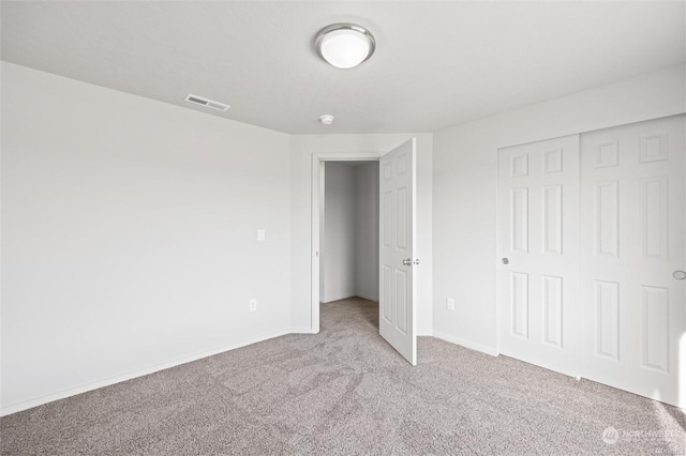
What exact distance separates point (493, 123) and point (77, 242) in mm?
3617

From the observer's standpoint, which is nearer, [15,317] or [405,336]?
[15,317]

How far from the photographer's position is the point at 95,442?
5.67ft

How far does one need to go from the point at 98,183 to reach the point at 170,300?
1.09 m

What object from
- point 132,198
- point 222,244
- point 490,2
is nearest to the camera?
point 490,2

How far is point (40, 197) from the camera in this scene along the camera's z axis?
2.07m

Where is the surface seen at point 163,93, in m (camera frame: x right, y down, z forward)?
(-1.43, -1.07, 2.42)

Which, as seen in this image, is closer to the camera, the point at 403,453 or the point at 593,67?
the point at 403,453

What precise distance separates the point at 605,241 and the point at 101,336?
393cm

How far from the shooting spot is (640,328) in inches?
86.7

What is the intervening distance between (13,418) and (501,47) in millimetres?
3793

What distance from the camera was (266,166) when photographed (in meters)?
3.31

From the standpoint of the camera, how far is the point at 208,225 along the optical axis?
288 centimetres

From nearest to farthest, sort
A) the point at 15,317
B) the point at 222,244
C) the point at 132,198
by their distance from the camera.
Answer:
the point at 15,317 < the point at 132,198 < the point at 222,244

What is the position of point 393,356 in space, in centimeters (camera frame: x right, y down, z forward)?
(47, 120, 283)

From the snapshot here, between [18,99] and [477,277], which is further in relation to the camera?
[477,277]

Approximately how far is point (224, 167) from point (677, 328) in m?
3.77

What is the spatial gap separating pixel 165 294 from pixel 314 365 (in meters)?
1.43

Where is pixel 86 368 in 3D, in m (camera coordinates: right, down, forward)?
(-1.89, 1.04, 2.24)

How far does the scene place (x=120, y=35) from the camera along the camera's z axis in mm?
1690

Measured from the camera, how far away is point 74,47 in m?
1.80

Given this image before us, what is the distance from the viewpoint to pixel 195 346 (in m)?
2.79

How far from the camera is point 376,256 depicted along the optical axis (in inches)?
195
